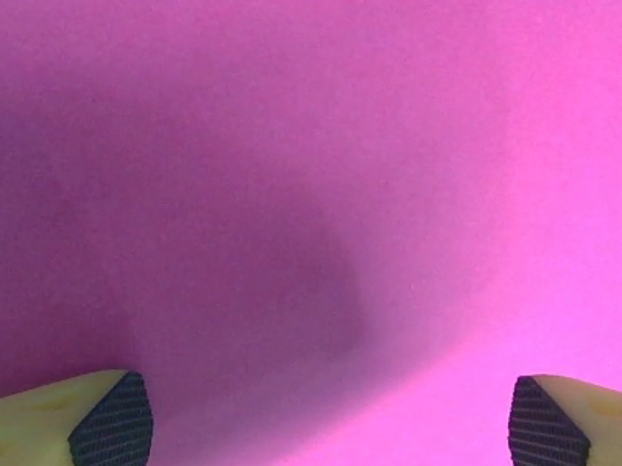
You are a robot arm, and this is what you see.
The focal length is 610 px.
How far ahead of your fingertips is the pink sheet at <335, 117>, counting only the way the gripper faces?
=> About 0.026 meters, forward only.
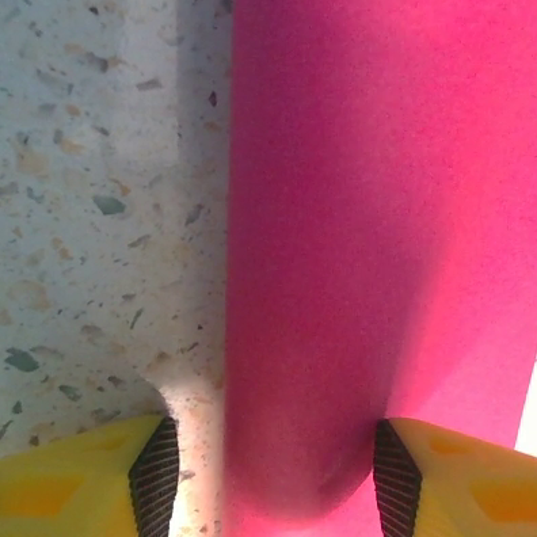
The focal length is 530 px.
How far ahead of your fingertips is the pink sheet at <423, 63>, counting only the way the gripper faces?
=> About 0.020 meters, forward only.
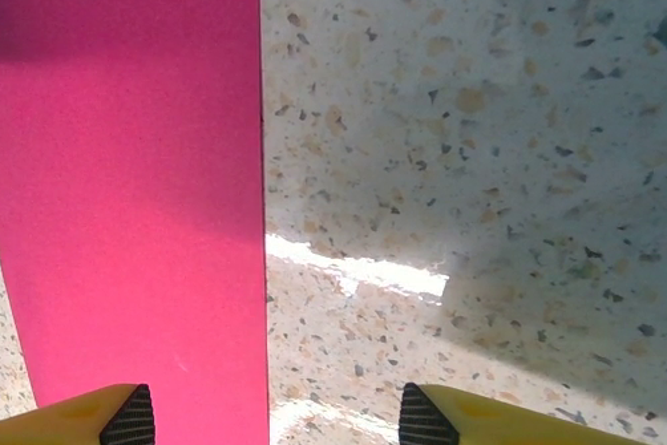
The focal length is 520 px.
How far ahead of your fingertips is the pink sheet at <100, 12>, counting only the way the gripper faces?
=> About 0.054 meters, forward only.
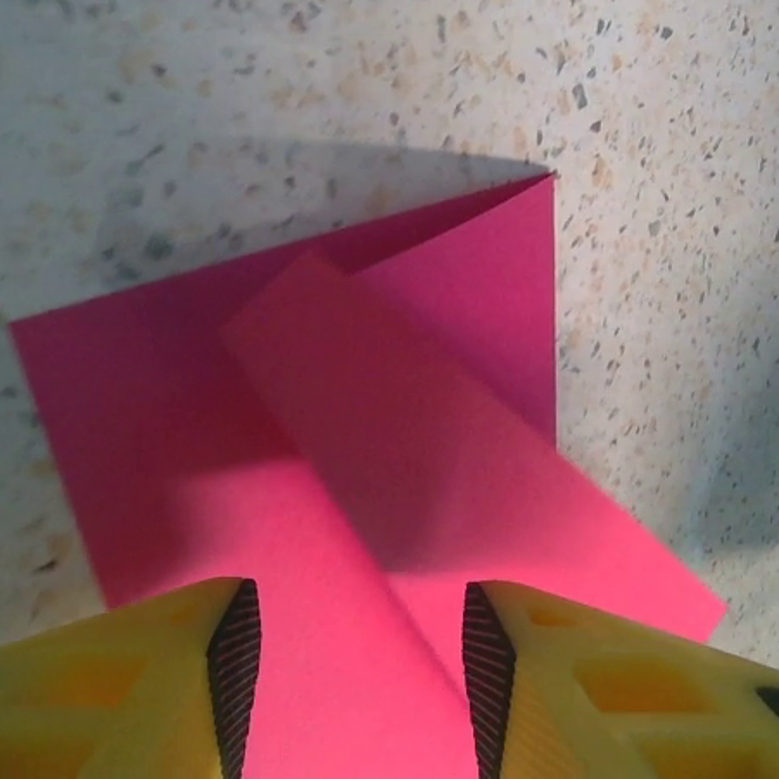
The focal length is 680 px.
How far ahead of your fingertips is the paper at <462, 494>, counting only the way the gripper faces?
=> About 0.019 meters, forward only.
